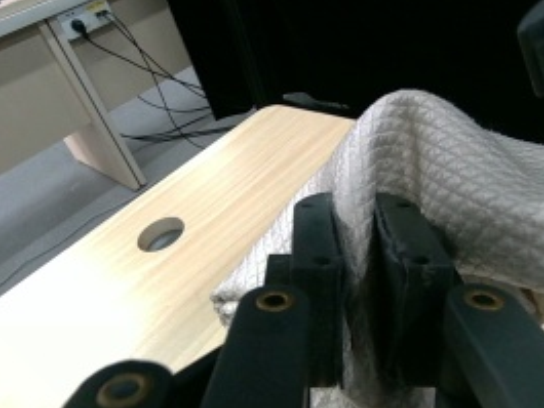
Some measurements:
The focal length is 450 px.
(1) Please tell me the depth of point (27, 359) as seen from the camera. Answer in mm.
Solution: 387 mm
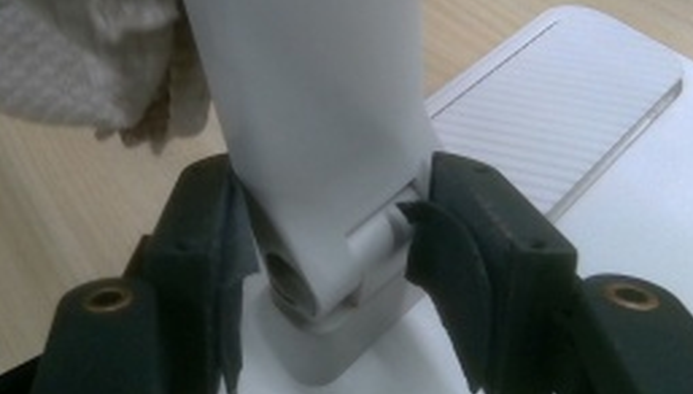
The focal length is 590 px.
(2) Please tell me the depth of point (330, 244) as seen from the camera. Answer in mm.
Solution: 86 mm
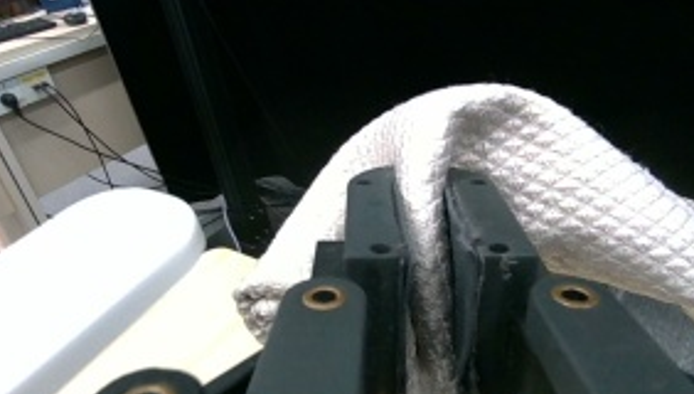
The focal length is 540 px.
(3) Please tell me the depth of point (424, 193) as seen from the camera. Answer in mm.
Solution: 101 mm
